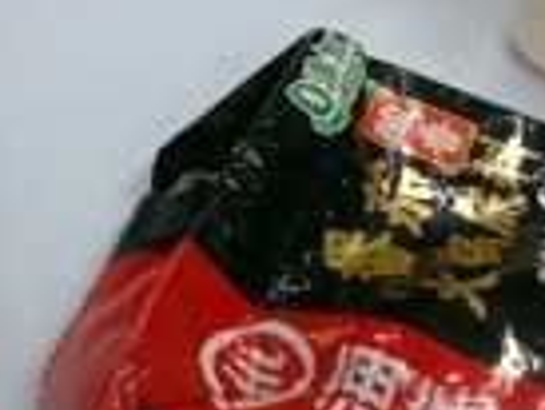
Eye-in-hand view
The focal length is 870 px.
Question: What's the distance to the surface at (403, 81) from the camera position? Round it.
Answer: 26cm

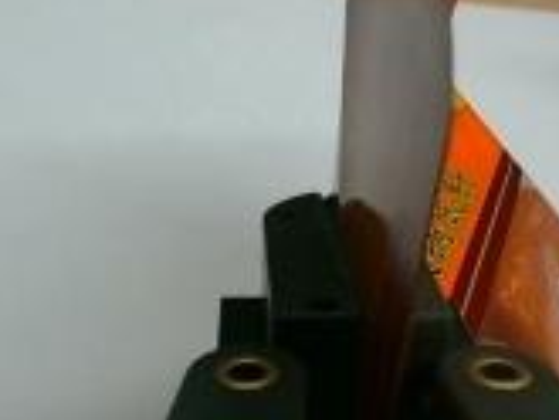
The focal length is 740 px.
Question: What's the distance to the surface at (62, 309) from the camera position? Round it.
Answer: 22cm

